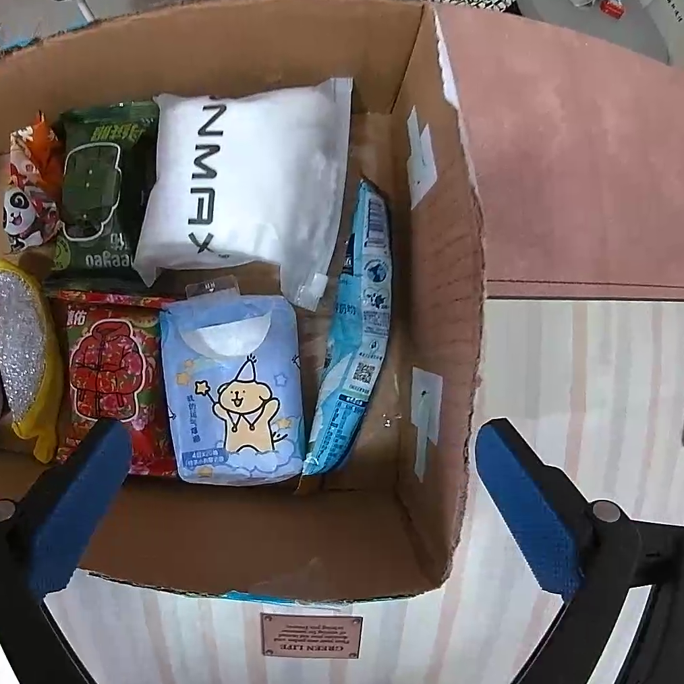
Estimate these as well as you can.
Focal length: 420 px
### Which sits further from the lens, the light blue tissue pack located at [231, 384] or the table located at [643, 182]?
I think the table.

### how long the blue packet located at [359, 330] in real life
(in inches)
Estimated 5.7 inches.

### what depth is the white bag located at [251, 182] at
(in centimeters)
Roughly 18.8 centimeters from the viewpoint.

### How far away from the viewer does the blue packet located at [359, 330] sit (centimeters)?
I'd estimate 21.5 centimeters.

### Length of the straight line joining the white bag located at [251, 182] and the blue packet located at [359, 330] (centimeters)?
I get 9.3 centimeters.

